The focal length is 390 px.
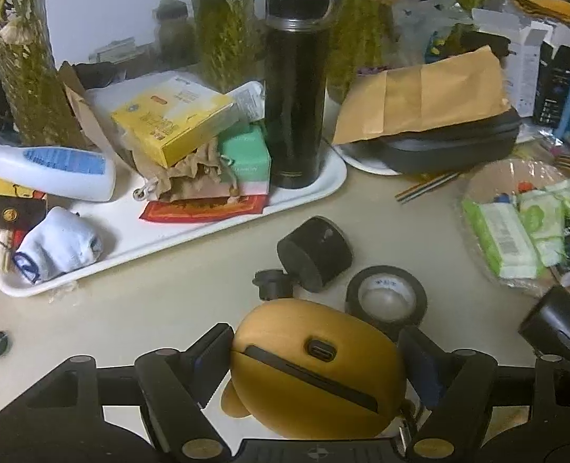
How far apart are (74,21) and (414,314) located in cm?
97.3

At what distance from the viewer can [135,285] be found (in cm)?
36.2

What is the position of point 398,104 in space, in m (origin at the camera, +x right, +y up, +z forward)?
(0.125, 0.143, 0.408)

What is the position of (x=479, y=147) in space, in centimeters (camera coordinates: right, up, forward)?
(23.2, 10.4, 42.1)

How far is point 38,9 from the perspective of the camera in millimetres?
335

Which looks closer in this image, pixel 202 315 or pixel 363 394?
pixel 363 394

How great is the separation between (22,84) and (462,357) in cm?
50.3

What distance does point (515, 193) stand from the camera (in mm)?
443

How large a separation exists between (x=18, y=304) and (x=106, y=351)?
13.4 cm

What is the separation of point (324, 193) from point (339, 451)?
37.7 centimetres

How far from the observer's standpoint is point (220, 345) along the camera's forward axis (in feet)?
0.43

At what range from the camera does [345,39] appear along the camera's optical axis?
0.54 meters

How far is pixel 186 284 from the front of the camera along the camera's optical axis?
1.193 feet

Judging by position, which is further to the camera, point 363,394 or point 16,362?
point 16,362

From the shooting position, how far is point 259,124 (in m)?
0.44

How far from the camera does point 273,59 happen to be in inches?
13.96

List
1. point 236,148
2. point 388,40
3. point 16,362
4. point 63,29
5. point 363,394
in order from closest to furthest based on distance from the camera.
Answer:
1. point 363,394
2. point 16,362
3. point 236,148
4. point 388,40
5. point 63,29

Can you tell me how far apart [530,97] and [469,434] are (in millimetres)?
665

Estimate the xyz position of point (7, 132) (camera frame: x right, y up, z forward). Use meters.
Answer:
(-0.504, 0.180, 0.557)

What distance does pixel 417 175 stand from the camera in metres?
0.48

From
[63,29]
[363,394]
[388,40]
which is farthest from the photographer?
[63,29]

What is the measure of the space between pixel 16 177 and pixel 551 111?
31.09 inches

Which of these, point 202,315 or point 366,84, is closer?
point 202,315
